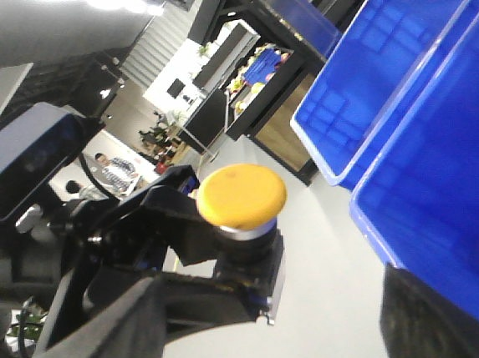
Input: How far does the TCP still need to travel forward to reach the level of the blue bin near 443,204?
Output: 13.1 inches.
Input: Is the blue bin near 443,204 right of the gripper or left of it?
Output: Right.
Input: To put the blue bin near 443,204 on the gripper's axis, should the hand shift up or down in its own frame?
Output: Down.
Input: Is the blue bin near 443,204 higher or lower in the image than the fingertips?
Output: Higher.
